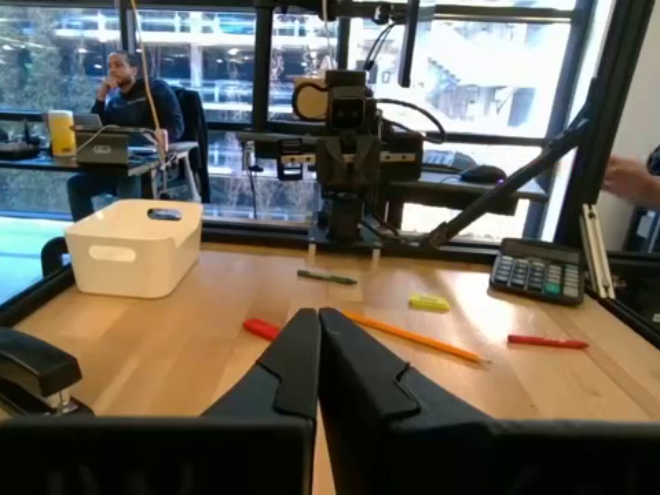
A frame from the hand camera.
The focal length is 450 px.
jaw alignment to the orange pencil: Right: 14.1 cm, down: 20.0 cm.
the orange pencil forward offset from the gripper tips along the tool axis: 33.2 cm.
